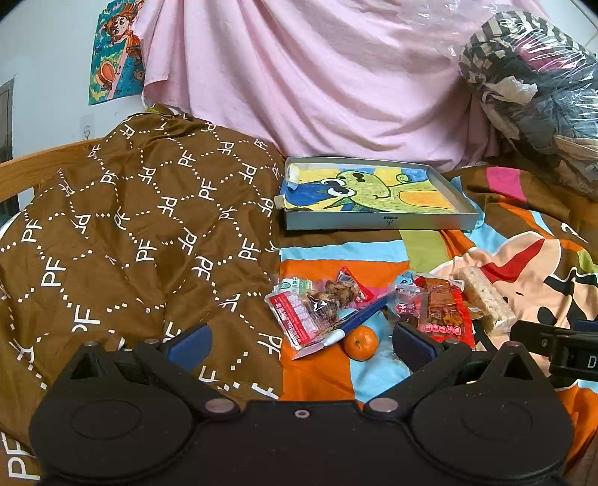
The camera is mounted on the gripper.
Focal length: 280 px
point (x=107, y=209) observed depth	29cm
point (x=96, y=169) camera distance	31cm
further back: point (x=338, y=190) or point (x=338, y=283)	point (x=338, y=190)
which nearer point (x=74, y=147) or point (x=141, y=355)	point (x=141, y=355)
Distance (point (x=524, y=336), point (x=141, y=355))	21cm
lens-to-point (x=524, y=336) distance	14cm
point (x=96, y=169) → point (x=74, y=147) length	18cm
